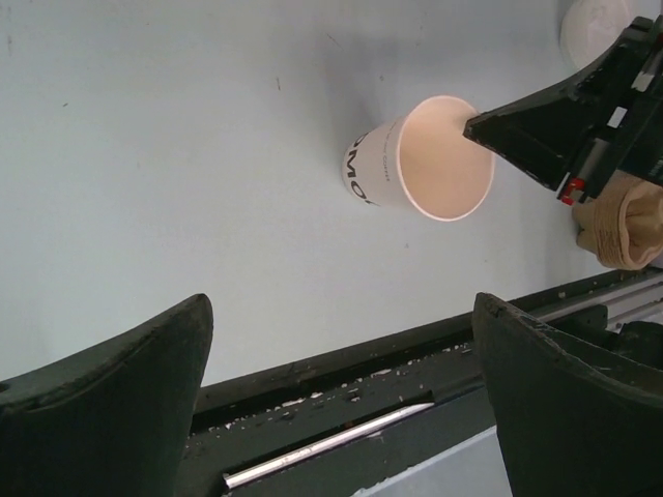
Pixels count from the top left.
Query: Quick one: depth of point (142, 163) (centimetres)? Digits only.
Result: 31.9
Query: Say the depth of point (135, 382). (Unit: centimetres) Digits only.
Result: 9.6
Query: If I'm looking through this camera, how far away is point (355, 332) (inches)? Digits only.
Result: 16.9
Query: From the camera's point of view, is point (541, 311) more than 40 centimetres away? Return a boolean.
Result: True
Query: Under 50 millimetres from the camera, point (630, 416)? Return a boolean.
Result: False
